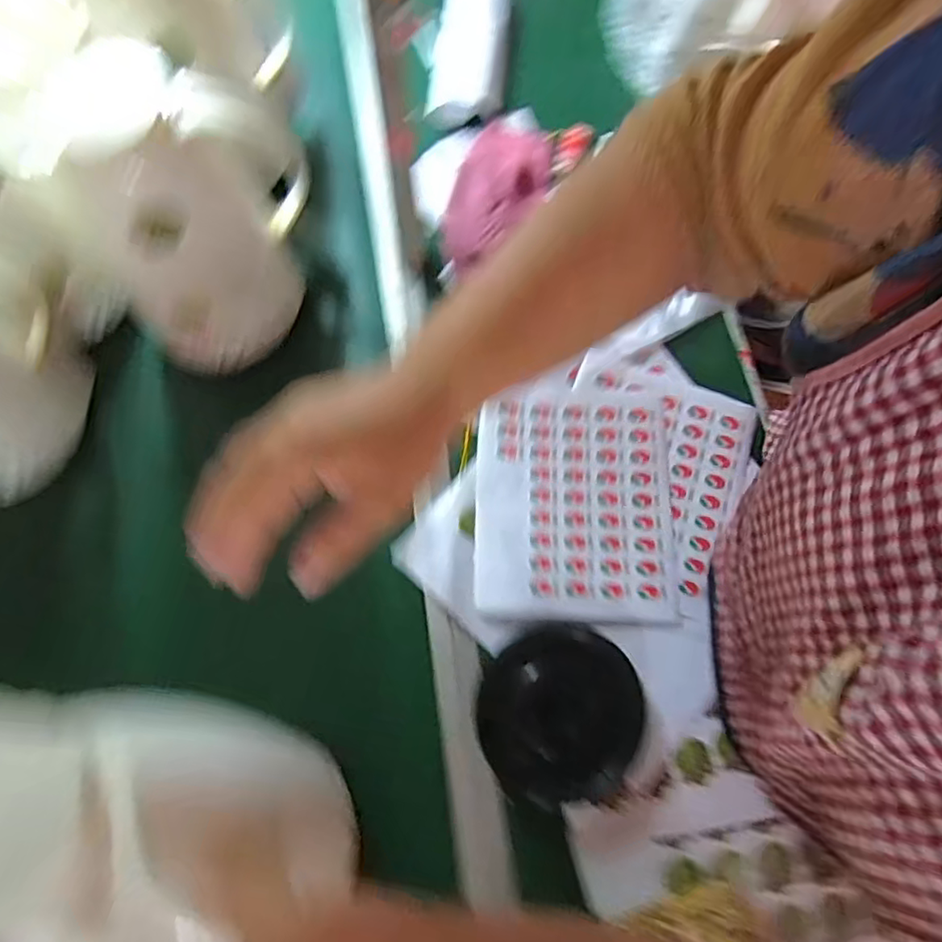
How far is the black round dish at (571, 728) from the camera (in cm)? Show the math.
Edge pixels: (555, 622), (555, 811)
Actual size ≈ 16.1 cm
Apparent size = 811 − 622 = 189 px
Focal length ≈ 620 px
Distance from the camera = focal length × actual size / apparent size = 620 × 16.1 / 189 = 52.8 cm
